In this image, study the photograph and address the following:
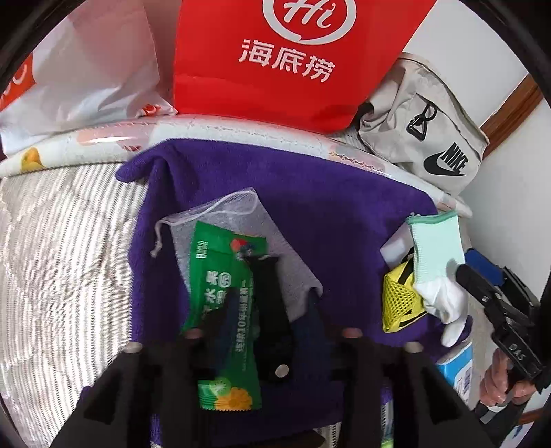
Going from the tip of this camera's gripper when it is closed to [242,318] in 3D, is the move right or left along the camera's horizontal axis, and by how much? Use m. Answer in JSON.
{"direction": "left", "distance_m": 0.018}

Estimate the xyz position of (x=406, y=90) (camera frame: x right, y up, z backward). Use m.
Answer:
(0.184, 0.203, -0.191)

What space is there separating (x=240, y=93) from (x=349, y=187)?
0.15 meters

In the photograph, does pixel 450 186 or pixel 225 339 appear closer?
pixel 225 339

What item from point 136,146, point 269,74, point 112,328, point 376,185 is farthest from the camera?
point 376,185

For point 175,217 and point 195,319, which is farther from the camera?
point 175,217

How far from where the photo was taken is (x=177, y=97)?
18.1 cm

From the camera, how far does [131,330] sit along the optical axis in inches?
3.46

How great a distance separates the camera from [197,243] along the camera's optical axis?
0.470ft

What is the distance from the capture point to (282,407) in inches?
4.50

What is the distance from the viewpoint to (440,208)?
0.30 m

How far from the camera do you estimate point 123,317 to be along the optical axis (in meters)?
0.12

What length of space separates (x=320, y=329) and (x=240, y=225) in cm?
10.2

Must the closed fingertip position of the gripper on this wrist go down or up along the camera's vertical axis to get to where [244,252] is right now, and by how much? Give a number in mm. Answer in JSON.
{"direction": "up", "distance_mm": 25}

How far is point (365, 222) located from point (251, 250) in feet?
0.44

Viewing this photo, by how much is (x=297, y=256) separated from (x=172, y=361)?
12.4 cm

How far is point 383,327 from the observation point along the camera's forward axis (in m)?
0.17

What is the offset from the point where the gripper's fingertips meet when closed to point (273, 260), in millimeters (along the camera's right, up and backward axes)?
(1, 20, -22)

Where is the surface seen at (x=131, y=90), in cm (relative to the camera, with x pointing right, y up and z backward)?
(-13.9, 14.8, -13.4)

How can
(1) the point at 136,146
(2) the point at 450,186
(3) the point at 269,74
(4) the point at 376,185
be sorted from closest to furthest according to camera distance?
(1) the point at 136,146 → (3) the point at 269,74 → (4) the point at 376,185 → (2) the point at 450,186

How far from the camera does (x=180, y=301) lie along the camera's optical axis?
0.404 feet

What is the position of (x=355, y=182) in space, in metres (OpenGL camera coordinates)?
(0.086, 0.060, -0.202)

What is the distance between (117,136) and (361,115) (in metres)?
0.32

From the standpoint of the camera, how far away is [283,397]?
0.12 metres

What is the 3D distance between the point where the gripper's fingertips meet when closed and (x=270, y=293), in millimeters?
11

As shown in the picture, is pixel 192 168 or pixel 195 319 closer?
pixel 195 319

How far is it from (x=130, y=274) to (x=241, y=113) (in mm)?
203
